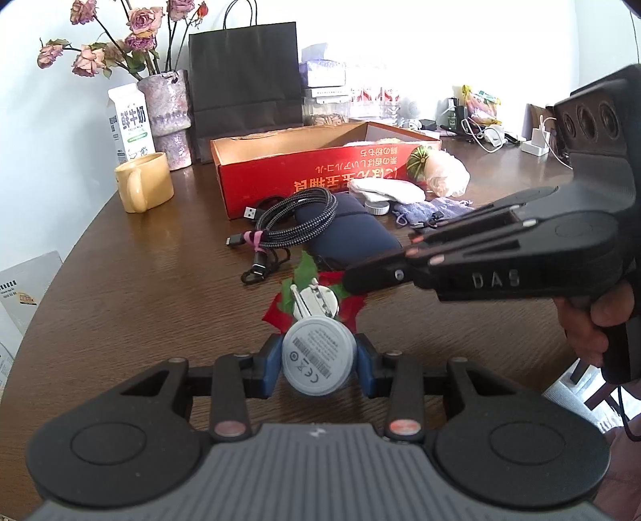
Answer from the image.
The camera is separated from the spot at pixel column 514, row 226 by 11.6 centimeters.
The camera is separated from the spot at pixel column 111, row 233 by 36.3 centimeters.
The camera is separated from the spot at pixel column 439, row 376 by 9.4 centimeters.
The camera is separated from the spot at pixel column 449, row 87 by 82.3 centimeters.
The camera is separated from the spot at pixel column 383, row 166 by 38.8 centimeters.
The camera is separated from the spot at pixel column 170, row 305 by 23.0 centimeters.
